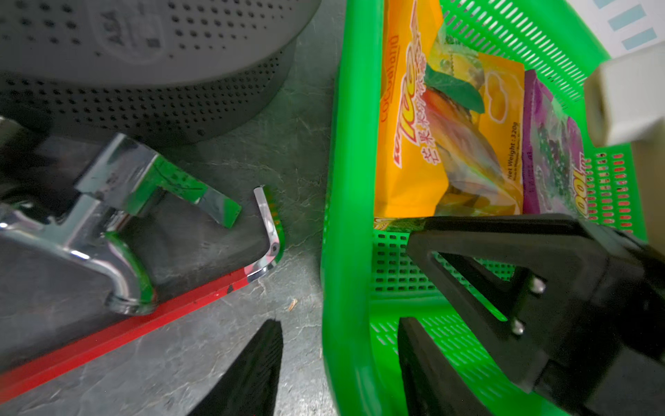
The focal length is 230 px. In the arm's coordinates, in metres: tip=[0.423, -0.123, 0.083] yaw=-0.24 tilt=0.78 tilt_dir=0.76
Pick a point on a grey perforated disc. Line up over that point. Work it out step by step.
Grey perforated disc: at (93, 42)
Going straight down, the gripper lands at: (285, 297)
Offset right in the picture ≈ -0.085 m
Offset up in the picture ≈ 0.094 m
Picture right, in the arm's axes = (cos(yaw), sin(yaw)) = (cos(-0.24), sin(-0.24)) = (0.971, -0.238)
Picture up, in the arm's axes = (-sin(yaw), cos(yaw)) = (0.238, 0.971)
Move = offset right × picture right + offset up × picture up = -0.085 × (0.971, -0.238) + 0.094 × (0.238, 0.971) = (-0.060, 0.112) m
New position = tip + move = (0.423, -0.123) + (-0.060, 0.112) = (0.363, -0.011) m
Distance to move = √((-0.060)² + 0.112²) = 0.127 m
Lined up to begin with (within 0.02 m)? 0.127 ≥ 0.02, so no
